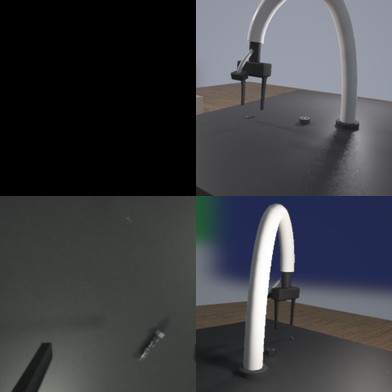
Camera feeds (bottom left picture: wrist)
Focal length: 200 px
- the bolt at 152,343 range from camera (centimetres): 18.7
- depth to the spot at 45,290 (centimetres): 18.1
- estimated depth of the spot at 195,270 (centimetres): 17.1
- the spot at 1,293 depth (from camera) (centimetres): 18.3
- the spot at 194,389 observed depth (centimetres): 20.7
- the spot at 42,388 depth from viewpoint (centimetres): 21.1
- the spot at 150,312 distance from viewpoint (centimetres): 18.4
